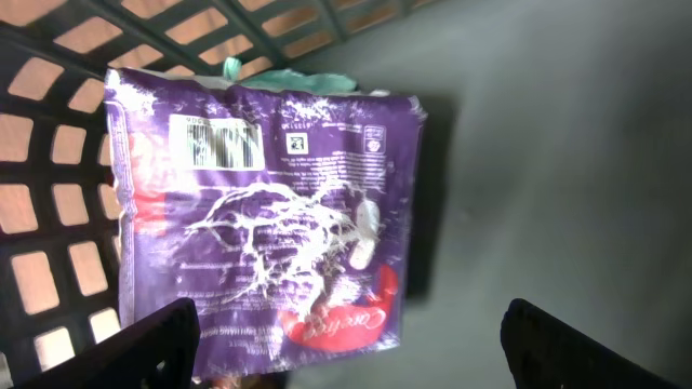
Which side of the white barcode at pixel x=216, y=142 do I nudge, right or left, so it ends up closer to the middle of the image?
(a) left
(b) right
(a)
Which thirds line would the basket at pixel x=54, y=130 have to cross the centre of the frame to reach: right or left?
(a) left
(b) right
(b)
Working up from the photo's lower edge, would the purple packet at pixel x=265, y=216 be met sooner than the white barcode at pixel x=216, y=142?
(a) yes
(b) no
(a)
